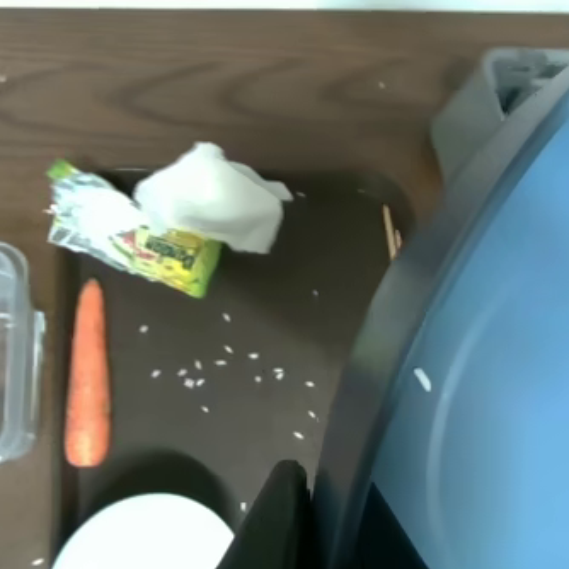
Q1. Is it accurate to tell a viewer of this photo that the carrot at column 87, row 387 sits on the right side of the white tissue at column 205, row 196?
A1. No

Q2. If this photo were rotated a quarter turn clockwise, would the carrot at column 87, row 387 end up above or below the white tissue at column 205, row 196?
A2. Above

